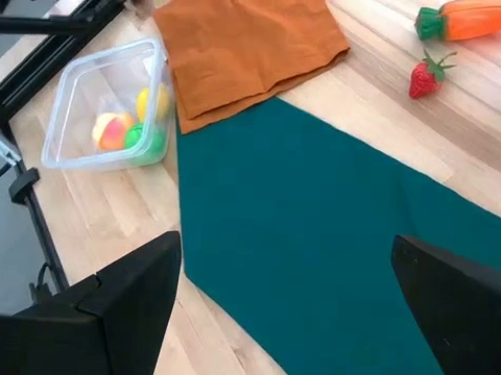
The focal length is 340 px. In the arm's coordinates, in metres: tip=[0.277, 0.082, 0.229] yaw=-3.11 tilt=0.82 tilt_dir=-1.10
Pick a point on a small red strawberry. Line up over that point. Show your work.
Small red strawberry: pixel (428, 74)
Spot straight below the gripper: (368, 294)
Error right in the picture ≈ 0.082 m
Error up in the picture ≈ 0.201 m
Picture right, in the arm's axes = (cos(yaw), sin(yaw)) = (cos(-3.11), sin(-3.11)) = (-1.000, -0.032)
Picture up, in the arm's axes = (-sin(yaw), cos(yaw)) = (0.032, -1.000)
Move = error right * picture right + error up * picture up = 0.082 * (-1.000, -0.032) + 0.201 * (0.032, -1.000) = (-0.076, -0.204) m
Goal = tip + move = (0.277, 0.082) + (-0.076, -0.204) = (0.201, -0.122) m
Distance to move = sqrt((-0.076)^2 + (-0.204)^2) = 0.218 m
Lined up before the move (within 0.02 m)? 0.218 >= 0.02, so no
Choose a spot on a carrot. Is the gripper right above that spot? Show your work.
Carrot: pixel (468, 19)
Spot straight below the gripper: (368, 294)
Error right in the picture ≈ 0.126 m
Error up in the picture ≈ 0.253 m
Picture right, in the arm's axes = (cos(yaw), sin(yaw)) = (cos(-3.11), sin(-3.11)) = (-1.000, -0.032)
Picture up, in the arm's axes = (-sin(yaw), cos(yaw)) = (0.032, -1.000)
Move = error right * picture right + error up * picture up = 0.126 * (-1.000, -0.032) + 0.253 * (0.032, -1.000) = (-0.118, -0.257) m
Goal = tip + move = (0.277, 0.082) + (-0.118, -0.257) = (0.159, -0.175) m
Distance to move = sqrt((-0.118)^2 + (-0.257)^2) = 0.283 m
Lined up (within 0.02 m)? 0.283 >= 0.02, so no
